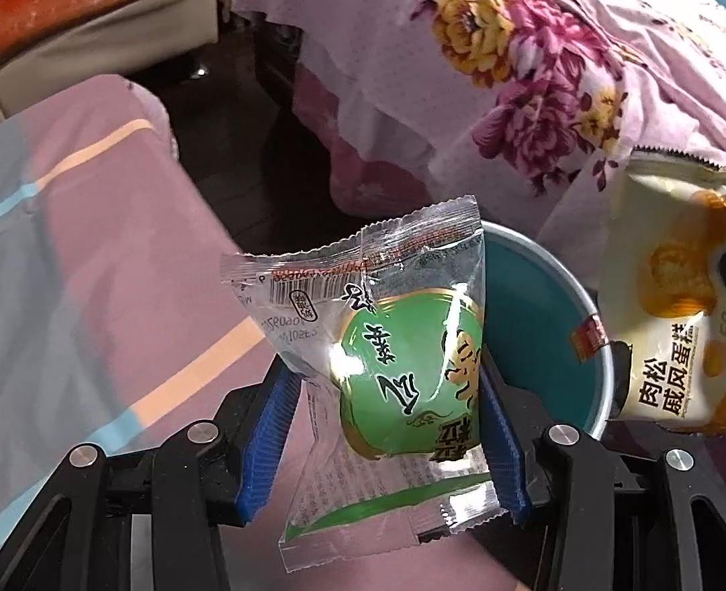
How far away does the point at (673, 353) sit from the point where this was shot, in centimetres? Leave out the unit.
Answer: 13.4
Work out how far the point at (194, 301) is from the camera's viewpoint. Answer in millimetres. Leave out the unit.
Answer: 222
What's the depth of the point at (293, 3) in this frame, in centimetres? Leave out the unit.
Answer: 49.1
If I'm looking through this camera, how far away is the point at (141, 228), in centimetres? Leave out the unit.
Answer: 23.9
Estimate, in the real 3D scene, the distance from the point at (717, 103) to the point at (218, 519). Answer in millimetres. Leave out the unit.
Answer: 488
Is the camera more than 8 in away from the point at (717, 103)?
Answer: Yes
